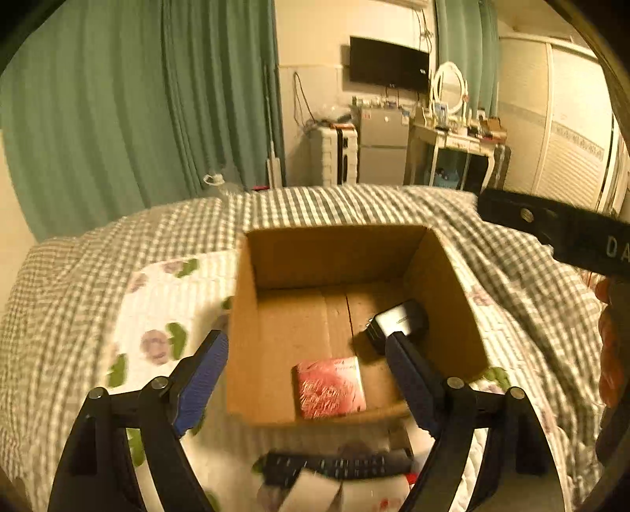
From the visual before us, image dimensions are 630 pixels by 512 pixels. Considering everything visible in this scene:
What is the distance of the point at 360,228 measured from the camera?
0.257 m

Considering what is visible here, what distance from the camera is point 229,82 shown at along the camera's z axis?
1.458 meters

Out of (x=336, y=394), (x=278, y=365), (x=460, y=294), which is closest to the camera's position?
(x=460, y=294)

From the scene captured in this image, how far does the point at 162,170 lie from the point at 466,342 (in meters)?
1.940

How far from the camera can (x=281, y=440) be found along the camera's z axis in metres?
0.210

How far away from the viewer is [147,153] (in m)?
1.217

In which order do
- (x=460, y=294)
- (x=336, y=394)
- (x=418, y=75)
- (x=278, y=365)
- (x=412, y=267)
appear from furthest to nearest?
(x=418, y=75) > (x=412, y=267) > (x=278, y=365) > (x=336, y=394) > (x=460, y=294)

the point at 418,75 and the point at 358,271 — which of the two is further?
the point at 418,75

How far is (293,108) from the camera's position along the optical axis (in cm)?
166.9

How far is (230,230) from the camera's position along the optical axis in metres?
0.422

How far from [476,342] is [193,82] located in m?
2.294

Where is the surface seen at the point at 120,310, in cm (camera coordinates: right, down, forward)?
(-26.4, 5.7, 26.8)

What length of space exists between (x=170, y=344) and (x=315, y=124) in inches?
73.12

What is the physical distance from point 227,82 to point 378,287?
205.5 cm

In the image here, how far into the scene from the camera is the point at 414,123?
66.59 inches

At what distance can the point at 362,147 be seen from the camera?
5.134ft

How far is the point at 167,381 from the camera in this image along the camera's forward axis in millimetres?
70

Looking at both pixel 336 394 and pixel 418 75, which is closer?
pixel 336 394

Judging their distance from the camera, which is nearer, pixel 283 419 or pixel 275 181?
pixel 283 419

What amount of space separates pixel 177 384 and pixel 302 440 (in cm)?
20.4

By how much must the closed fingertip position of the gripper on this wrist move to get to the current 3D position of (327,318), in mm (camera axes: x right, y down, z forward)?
(27, 28, 175)

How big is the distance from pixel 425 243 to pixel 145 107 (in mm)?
1836

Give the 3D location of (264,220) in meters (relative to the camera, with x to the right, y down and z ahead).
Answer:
(-0.075, -0.090, 0.432)

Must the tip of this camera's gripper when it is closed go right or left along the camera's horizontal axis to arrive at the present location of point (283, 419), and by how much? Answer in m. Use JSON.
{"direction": "left", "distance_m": 0.024}

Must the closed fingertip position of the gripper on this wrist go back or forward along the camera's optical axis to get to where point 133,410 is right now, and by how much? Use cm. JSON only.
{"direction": "back", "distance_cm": 7.6}

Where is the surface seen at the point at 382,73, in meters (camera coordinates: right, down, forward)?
(0.631, -1.614, 1.435)

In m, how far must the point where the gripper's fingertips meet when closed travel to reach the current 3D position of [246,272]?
0.136
